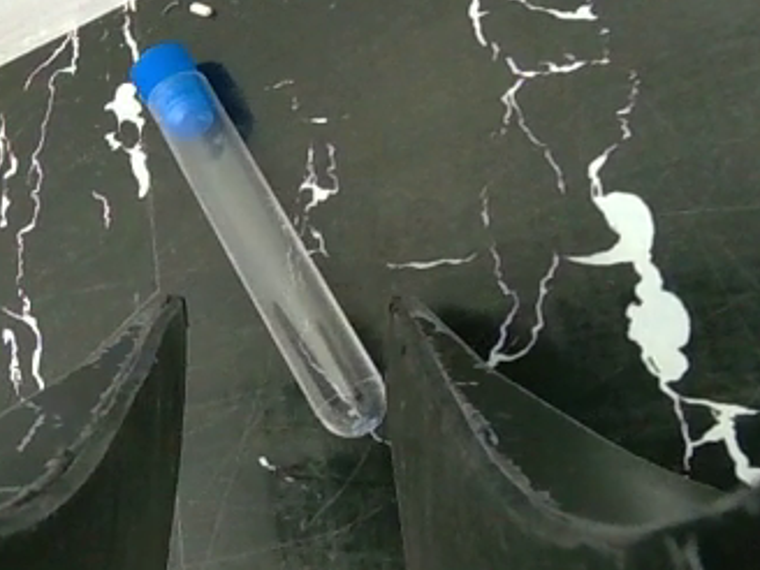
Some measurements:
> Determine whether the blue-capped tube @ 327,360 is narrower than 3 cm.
yes
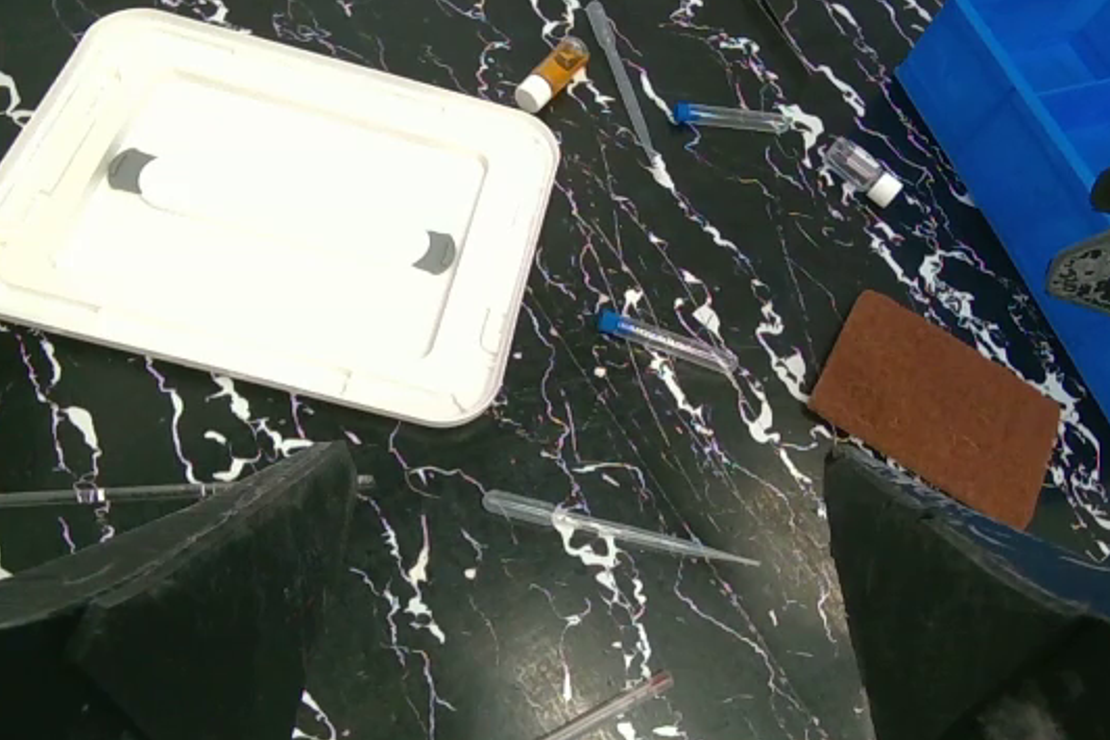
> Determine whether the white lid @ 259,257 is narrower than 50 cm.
yes
